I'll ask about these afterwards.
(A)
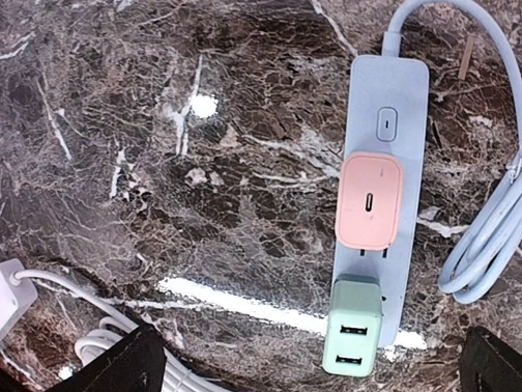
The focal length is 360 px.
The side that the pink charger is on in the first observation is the right.
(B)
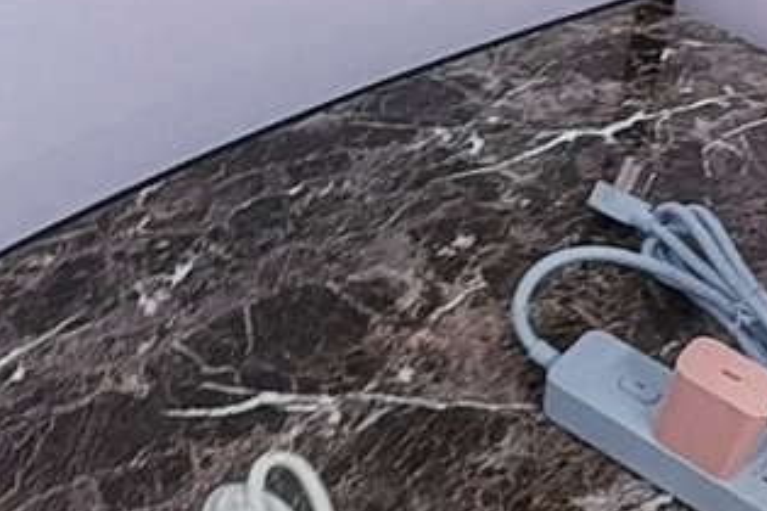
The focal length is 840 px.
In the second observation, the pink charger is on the right.
